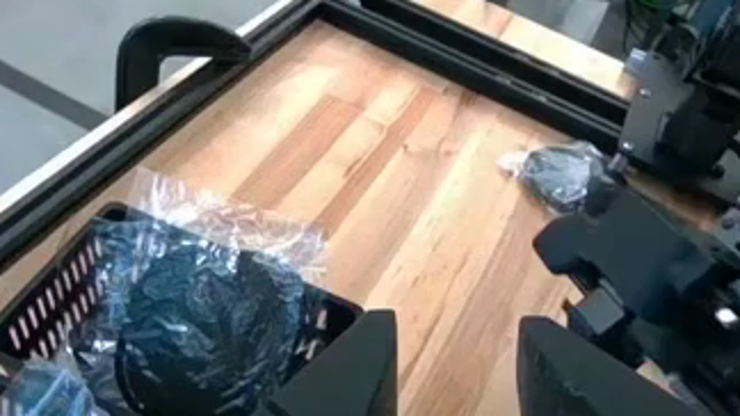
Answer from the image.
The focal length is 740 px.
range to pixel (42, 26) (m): 2.147
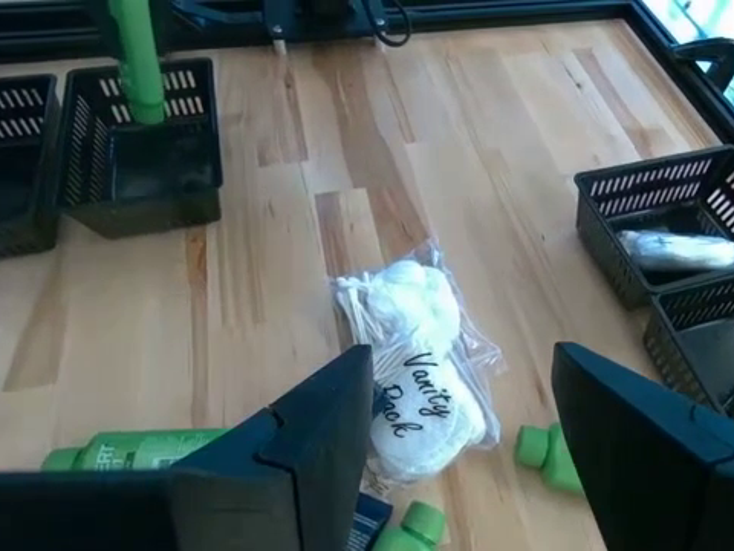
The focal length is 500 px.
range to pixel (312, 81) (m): 0.506
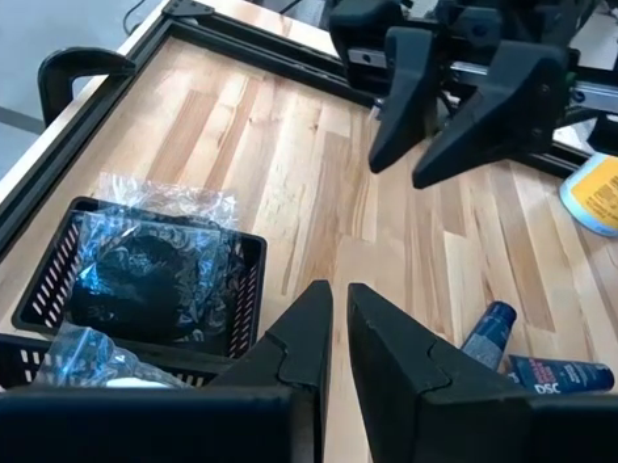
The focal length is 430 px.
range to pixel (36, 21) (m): 1.946
